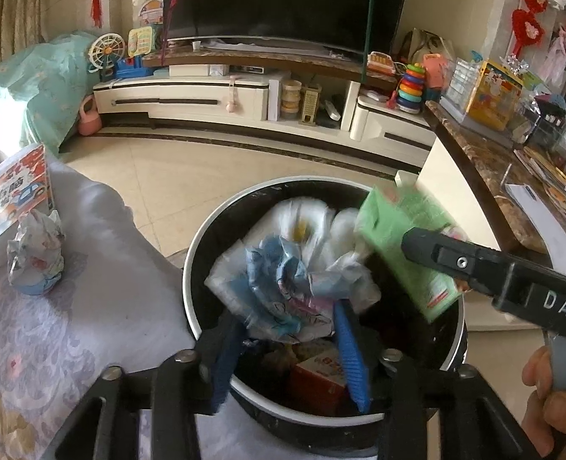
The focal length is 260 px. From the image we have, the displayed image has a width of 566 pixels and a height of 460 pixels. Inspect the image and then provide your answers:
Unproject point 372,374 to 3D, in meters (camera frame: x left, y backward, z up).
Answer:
(-0.026, -0.067, -0.042)

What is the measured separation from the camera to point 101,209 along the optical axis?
0.229 m

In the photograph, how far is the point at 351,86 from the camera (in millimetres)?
1008

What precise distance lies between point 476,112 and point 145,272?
3.253ft

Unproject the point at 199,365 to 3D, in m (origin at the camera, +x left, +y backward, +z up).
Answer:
(0.025, -0.070, -0.040)

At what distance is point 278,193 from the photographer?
0.250 meters

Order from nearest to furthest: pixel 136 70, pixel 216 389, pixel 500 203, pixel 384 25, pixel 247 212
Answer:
1. pixel 216 389
2. pixel 247 212
3. pixel 500 203
4. pixel 384 25
5. pixel 136 70

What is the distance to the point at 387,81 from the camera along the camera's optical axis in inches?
35.80

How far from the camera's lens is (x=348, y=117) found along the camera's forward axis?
112.1 centimetres

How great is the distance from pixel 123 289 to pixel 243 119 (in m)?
1.140

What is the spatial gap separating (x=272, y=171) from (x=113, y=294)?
3.140ft

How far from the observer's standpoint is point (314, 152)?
3.951 ft

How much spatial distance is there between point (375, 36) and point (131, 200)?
48.58 inches

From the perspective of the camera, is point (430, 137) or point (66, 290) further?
point (430, 137)

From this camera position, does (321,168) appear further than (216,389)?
Yes

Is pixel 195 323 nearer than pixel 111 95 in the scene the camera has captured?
Yes

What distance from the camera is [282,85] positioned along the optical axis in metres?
1.059

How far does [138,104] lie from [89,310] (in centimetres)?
135.5

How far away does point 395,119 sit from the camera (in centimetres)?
100.3

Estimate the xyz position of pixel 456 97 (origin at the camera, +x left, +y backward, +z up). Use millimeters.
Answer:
(-629, -732, 485)

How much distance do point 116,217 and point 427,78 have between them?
47.17 inches

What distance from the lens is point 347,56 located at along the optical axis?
3.359ft

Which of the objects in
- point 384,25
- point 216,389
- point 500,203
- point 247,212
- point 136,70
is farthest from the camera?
point 136,70
